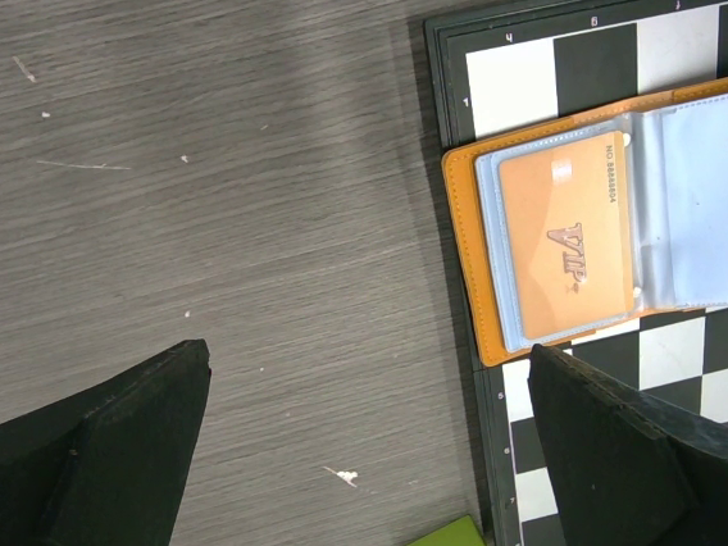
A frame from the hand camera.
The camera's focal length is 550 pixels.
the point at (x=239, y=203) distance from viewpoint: 25.0 cm
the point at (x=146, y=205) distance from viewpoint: 24.6 cm
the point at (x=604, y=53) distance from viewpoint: 22.4 cm
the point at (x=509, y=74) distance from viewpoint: 22.4 cm
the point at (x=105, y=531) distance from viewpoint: 9.2 cm
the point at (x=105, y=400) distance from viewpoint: 9.9 cm
